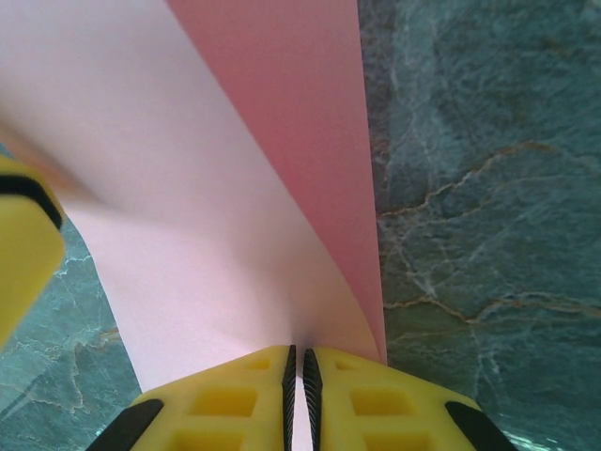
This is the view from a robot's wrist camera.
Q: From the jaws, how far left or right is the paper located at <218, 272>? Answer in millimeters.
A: That's 23 millimeters to the left.
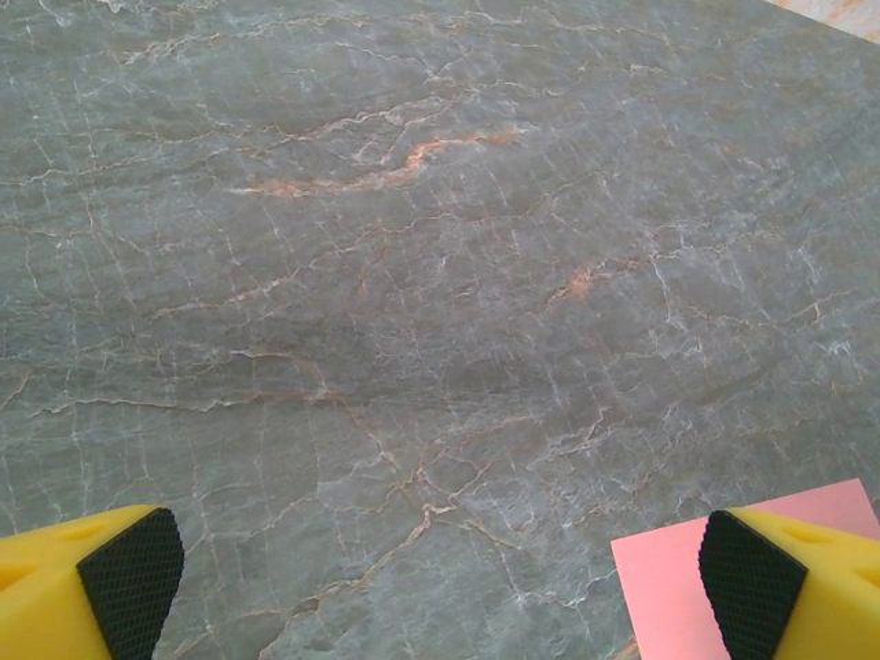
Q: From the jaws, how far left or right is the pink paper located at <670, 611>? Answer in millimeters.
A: That's 106 millimeters to the right.
